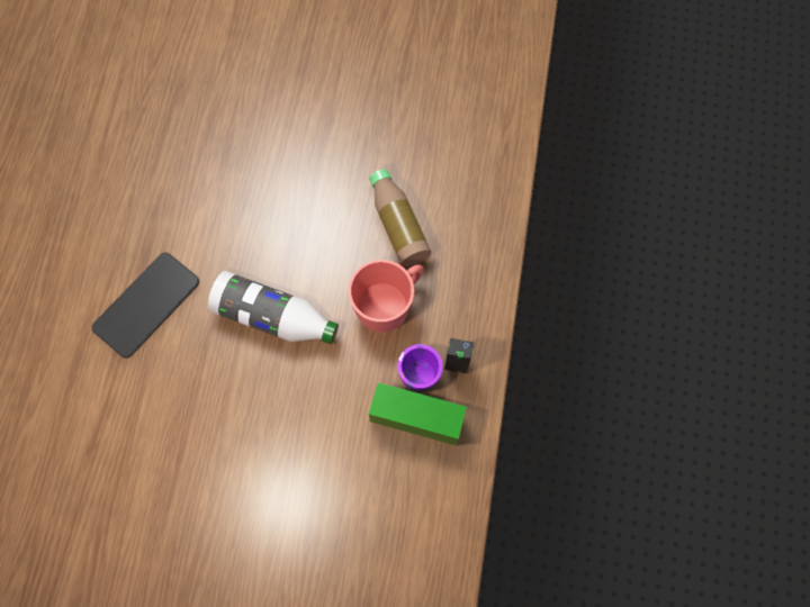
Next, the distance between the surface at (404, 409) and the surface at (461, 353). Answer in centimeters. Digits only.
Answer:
10.2
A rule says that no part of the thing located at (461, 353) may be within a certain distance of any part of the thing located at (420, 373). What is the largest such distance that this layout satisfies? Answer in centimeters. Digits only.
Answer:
0.5
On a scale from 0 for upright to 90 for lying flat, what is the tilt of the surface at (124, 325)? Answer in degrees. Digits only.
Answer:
90
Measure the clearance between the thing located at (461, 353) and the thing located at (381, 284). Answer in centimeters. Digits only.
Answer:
6.9
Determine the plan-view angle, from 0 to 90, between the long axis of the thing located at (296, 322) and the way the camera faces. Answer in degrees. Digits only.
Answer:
71
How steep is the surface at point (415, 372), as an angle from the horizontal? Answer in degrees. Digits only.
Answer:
0
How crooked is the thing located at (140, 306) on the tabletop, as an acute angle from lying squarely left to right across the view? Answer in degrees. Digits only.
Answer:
51
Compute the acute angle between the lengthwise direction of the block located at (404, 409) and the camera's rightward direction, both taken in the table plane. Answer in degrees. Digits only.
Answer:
16
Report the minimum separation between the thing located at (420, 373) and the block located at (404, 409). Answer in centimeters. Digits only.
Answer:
0.8
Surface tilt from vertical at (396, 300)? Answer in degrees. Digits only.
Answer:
89
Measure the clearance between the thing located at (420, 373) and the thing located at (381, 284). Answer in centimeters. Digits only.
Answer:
3.8
